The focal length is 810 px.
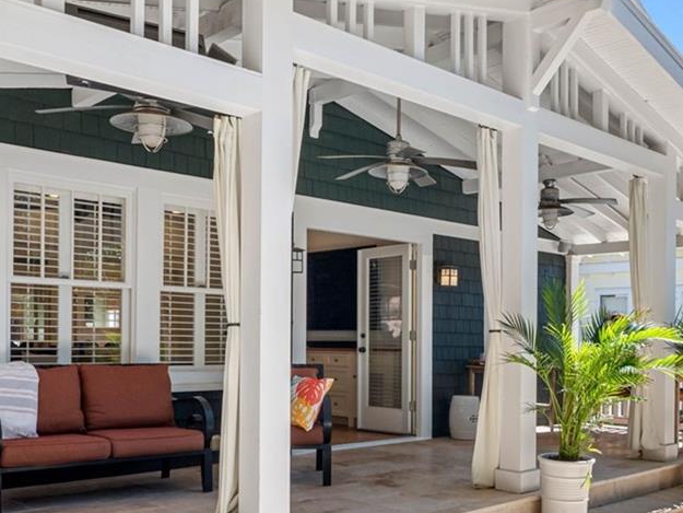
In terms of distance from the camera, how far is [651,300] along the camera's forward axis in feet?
22.4

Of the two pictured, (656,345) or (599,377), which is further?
(656,345)

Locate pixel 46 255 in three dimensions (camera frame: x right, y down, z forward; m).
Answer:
(-2.06, 0.02, 5.98)

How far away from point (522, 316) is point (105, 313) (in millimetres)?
3112

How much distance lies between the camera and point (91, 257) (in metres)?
6.19

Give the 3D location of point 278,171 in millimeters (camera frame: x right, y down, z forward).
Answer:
(-294, -400, 4065)

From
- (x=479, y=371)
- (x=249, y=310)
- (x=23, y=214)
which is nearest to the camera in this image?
(x=249, y=310)

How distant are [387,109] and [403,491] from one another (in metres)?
4.12

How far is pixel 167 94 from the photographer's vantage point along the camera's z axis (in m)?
3.85

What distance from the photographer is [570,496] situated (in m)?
4.79

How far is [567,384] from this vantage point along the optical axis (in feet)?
16.3

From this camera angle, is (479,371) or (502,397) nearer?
(502,397)

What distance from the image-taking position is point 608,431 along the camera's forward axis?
8.52 meters

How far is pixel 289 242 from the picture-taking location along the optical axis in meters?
4.12

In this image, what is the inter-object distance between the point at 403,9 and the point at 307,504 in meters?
3.03

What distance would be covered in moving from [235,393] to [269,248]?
75 cm

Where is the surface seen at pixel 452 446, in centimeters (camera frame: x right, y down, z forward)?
(108, 184, 751)

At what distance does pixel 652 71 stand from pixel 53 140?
14.5 feet

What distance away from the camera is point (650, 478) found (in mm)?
6029

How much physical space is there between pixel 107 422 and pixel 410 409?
12.1 ft

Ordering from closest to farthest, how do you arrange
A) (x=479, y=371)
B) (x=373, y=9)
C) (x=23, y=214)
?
1. (x=373, y=9)
2. (x=23, y=214)
3. (x=479, y=371)

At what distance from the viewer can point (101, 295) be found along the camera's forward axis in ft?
20.4

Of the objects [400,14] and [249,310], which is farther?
[400,14]
